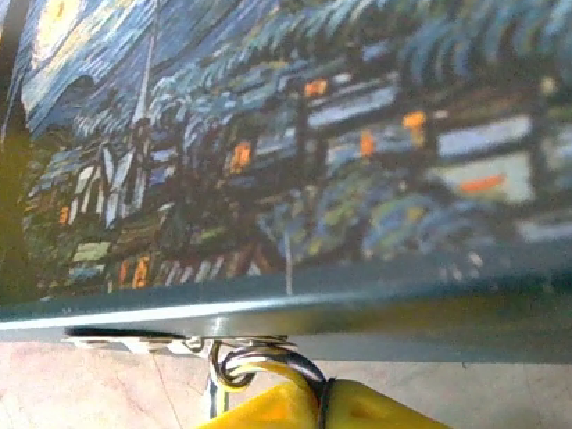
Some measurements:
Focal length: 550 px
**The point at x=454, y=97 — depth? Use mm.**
41

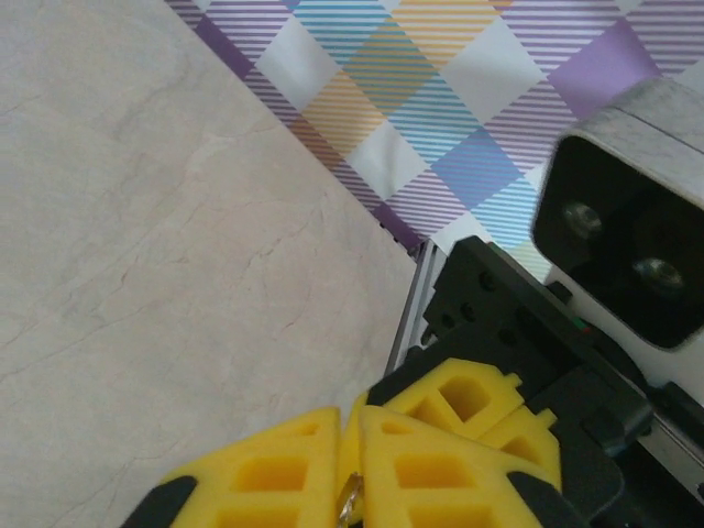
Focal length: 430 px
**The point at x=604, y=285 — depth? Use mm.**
99

